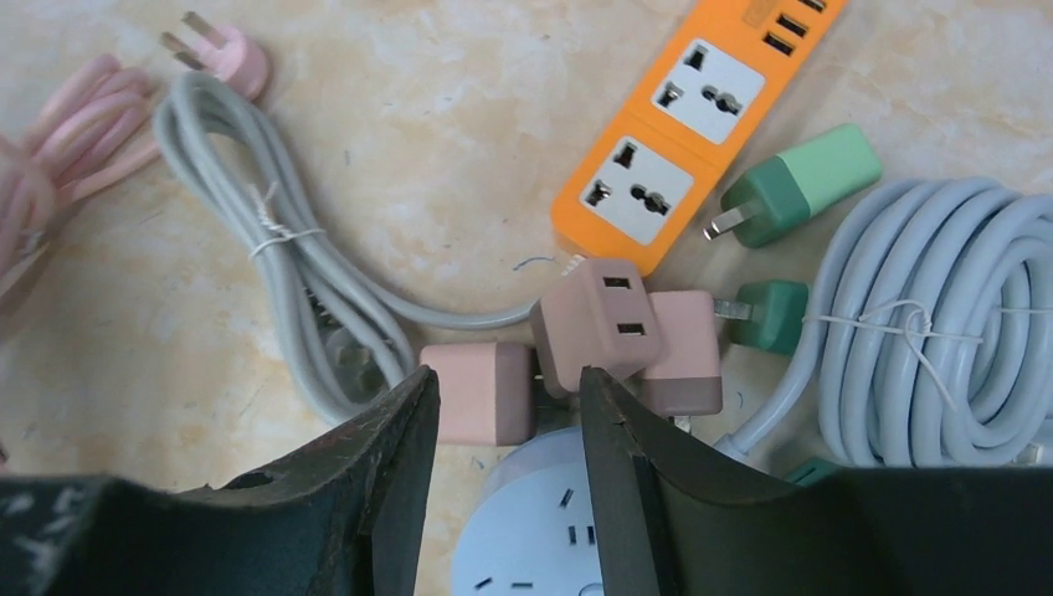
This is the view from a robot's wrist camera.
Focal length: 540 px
Grasp planning: width of the plug near (x=787, y=189)? Use inches.
1 in
Give me the depth of the plug near (x=787, y=189).
a) 4 in
b) 11 in
c) 8 in
d) 5 in
c
What is the depth value of the orange power strip?
a) 2 in
b) 8 in
c) 4 in
b
